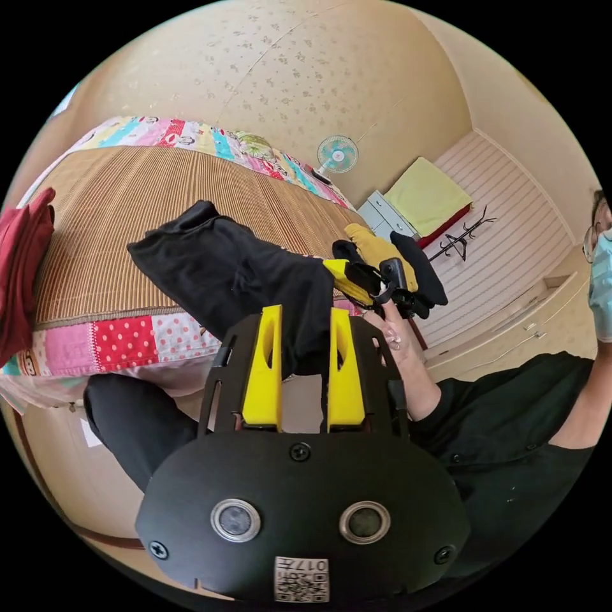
<question>Find the difference in distance from the camera, the surface at (394, 222) versus the surface at (196, 324). (Unit: metres)</question>
<answer>approx. 1.757 m</answer>
<question>Find the difference in distance from the camera, the surface at (176, 175) versus the surface at (179, 339). (Unit: metres)</question>
<answer>approx. 0.126 m</answer>
<question>Find the difference in distance from the camera, the surface at (456, 262) versus the surface at (320, 243). (Unit: metres)</question>
<answer>approx. 1.160 m</answer>
<question>Roughly how far is the surface at (394, 222) from the surface at (320, 243) in the actual scene, in metres?</question>
<answer>approx. 1.936 m</answer>
<question>The surface at (258, 186) — depth, in metres?</question>
<answer>approx. 0.728 m</answer>
